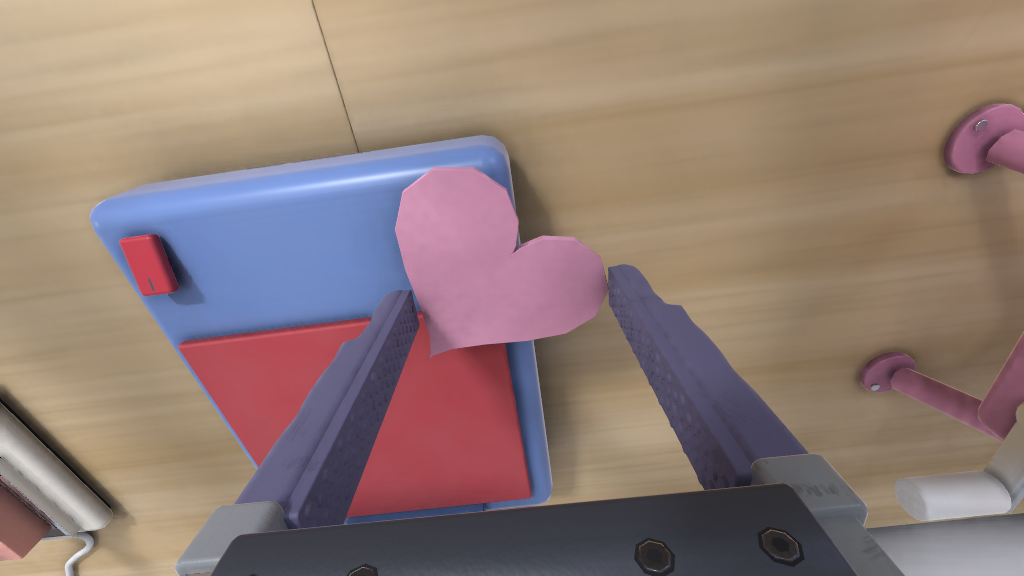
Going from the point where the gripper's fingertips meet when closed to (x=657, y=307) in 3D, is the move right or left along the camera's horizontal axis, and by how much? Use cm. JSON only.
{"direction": "right", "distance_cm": 4.5}

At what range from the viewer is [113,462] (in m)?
0.34

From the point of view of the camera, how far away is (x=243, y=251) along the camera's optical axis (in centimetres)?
19.6

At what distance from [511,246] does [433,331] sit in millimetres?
50

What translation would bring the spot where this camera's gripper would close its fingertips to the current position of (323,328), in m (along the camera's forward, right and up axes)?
(0.044, -0.097, -0.017)

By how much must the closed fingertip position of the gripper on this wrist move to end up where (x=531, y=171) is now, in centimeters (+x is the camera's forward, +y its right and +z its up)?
(6.2, 1.1, 6.8)

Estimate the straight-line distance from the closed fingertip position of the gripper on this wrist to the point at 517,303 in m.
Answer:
0.004

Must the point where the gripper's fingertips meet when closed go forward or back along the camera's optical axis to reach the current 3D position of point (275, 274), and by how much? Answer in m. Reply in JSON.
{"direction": "forward", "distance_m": 0.035}

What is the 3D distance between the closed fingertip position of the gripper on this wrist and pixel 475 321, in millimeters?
18

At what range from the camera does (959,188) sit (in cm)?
24.1

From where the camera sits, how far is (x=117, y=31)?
0.19 meters

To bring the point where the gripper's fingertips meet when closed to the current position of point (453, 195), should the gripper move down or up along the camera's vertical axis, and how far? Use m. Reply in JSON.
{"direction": "up", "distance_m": 0.036}

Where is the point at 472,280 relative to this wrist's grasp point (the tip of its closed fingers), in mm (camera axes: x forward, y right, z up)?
(-7, -15, 6)

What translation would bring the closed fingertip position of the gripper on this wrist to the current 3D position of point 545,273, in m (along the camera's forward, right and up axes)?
(-0.008, 0.013, 0.009)

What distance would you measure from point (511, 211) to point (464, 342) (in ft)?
0.20

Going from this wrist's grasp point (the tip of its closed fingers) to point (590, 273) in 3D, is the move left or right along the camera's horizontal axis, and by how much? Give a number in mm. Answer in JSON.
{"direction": "right", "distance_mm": 31}

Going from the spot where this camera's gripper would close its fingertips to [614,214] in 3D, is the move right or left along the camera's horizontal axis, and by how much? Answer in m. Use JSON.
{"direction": "right", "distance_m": 0.061}

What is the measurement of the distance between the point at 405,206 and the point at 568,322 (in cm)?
7.9

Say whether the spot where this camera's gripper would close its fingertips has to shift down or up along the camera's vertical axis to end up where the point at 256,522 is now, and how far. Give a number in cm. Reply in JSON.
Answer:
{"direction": "down", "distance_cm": 3.7}

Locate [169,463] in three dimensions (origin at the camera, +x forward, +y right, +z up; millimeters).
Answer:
(342, -283, -145)
